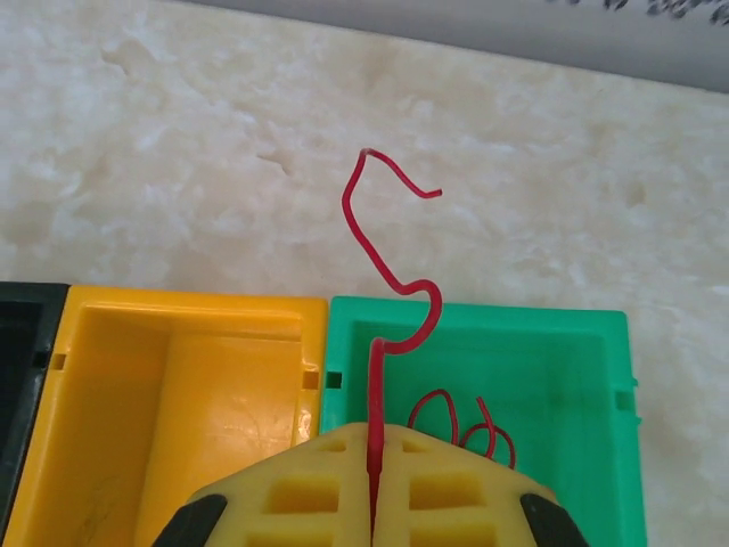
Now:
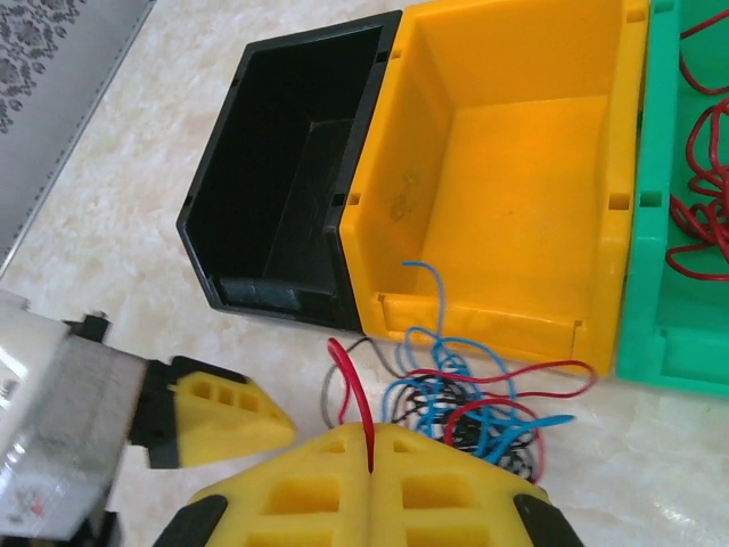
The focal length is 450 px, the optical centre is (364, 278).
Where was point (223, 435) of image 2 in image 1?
out of view
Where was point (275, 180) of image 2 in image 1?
out of view
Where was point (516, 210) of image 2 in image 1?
hidden
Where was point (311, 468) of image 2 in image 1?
on the gripper
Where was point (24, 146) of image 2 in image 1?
out of view
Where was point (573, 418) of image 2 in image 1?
out of view
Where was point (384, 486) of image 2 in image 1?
on the gripper
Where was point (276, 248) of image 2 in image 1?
out of view
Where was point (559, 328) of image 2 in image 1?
out of view
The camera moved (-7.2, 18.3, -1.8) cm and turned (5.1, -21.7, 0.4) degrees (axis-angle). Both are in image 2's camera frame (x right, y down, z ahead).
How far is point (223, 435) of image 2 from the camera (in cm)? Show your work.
Match in image 1: out of view, so can't triangulate
Estimated depth ≈ 21.7 cm
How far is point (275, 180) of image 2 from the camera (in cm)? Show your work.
Match in image 1: out of view, so can't triangulate
Estimated depth ≈ 33.2 cm
